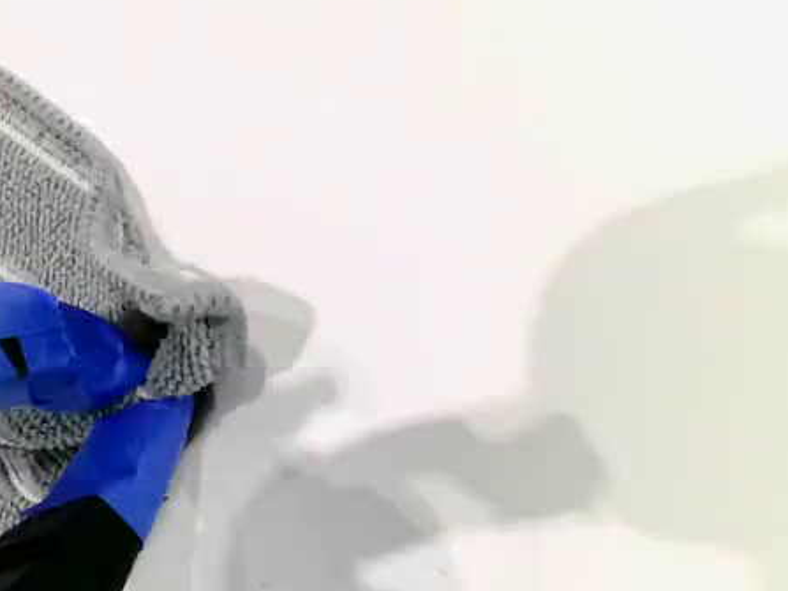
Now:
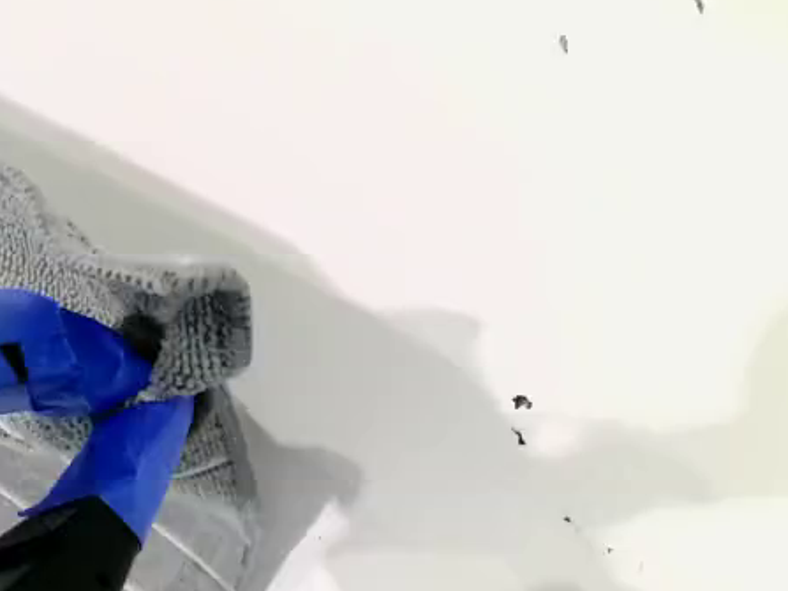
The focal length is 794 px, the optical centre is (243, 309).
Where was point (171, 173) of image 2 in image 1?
out of view
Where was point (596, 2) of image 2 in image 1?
out of view
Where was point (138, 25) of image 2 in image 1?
out of view
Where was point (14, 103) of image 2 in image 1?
out of view
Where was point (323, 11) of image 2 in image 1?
out of view
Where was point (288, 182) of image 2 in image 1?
out of view
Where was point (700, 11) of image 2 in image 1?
out of view
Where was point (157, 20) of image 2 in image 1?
out of view
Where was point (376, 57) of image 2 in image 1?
out of view
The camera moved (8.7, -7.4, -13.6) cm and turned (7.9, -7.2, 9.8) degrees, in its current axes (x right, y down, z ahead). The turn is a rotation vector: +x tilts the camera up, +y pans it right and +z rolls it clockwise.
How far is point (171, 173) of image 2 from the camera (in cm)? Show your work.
Match in image 1: out of view, so can't triangulate
Estimated depth ≈ 21.9 cm
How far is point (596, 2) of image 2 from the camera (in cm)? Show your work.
Match in image 1: out of view, so can't triangulate
Estimated depth ≈ 16.2 cm
